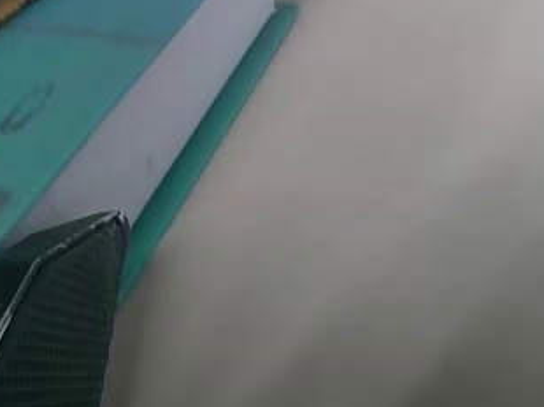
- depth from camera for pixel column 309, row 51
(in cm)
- 15.9 centimetres
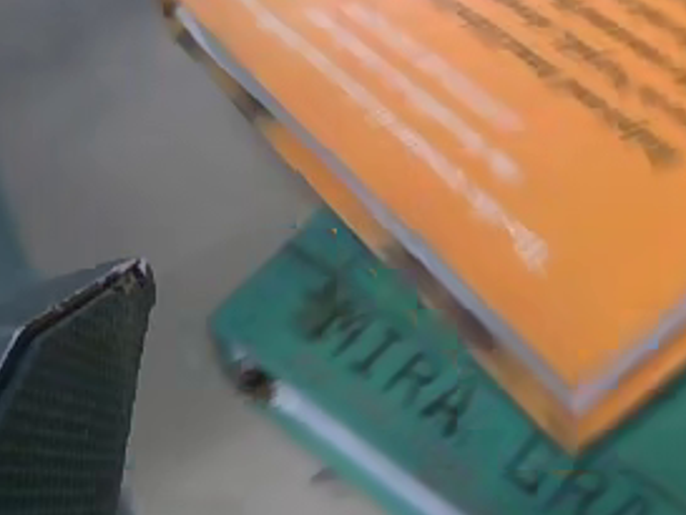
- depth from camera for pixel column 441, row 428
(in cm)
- 20.9 centimetres
